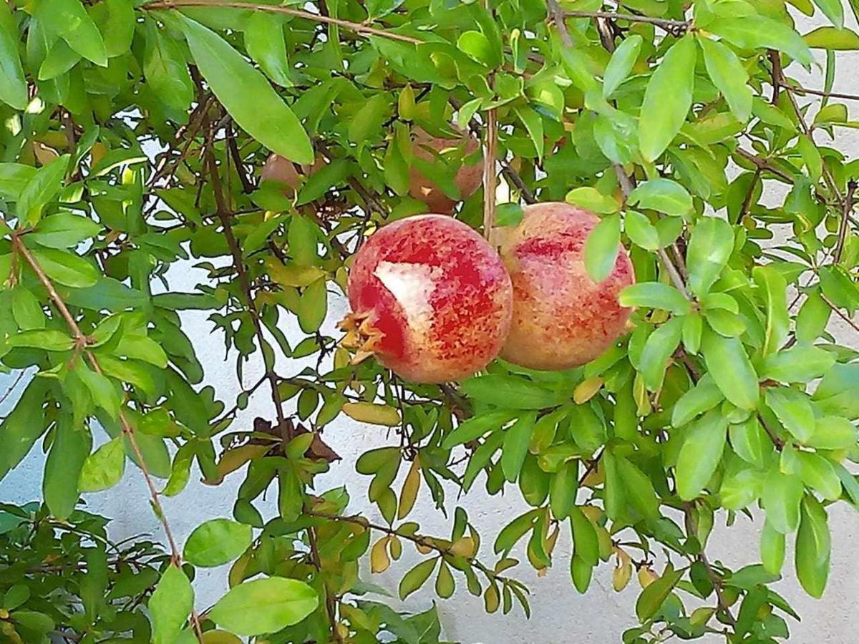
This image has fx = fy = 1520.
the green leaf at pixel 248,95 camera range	63.2 centimeters
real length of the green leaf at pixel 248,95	8.1 centimeters
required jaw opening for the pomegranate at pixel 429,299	7.1 centimeters
